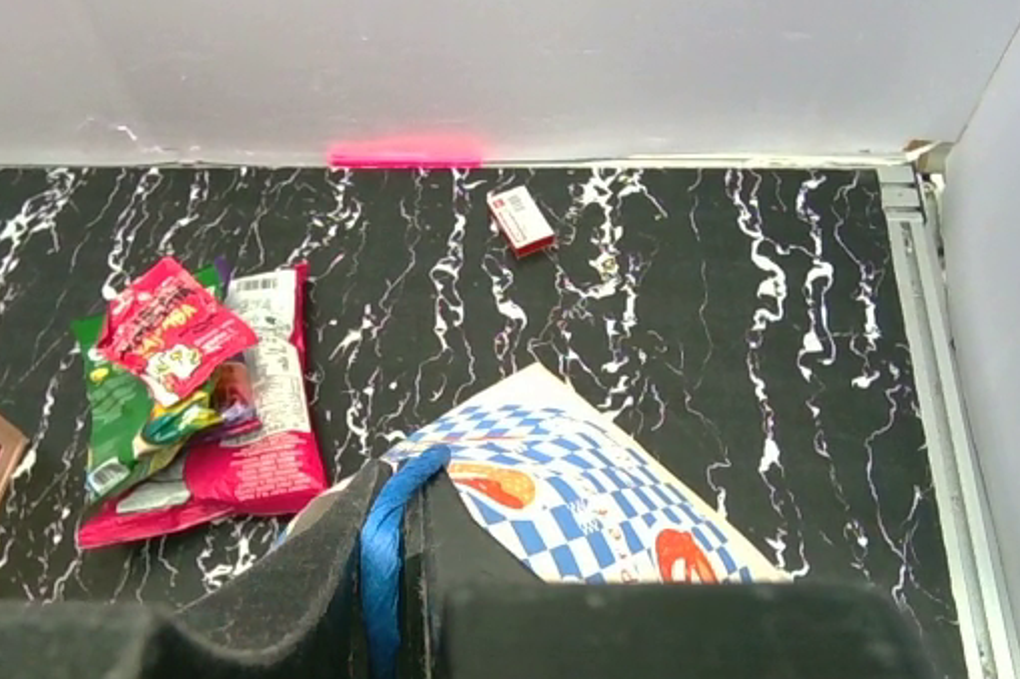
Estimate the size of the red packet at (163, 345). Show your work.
Real size ≈ 8.0 cm
Opposite edges: (137, 375), (209, 294)
Size in pixels = √((209 - 137)² + (375 - 294)²) = 108 px
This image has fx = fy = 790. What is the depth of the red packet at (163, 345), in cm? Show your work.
Distance = focal length × real size / size in pixels = 790 × 8.0 / 108 = 58.5 cm
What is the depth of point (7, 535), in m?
0.633
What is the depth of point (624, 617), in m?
0.035
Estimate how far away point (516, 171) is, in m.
0.767
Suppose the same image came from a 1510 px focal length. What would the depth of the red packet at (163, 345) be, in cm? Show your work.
Distance = focal length × real size / size in pixels = 1510 × 8.0 / 108 = 111.9 cm
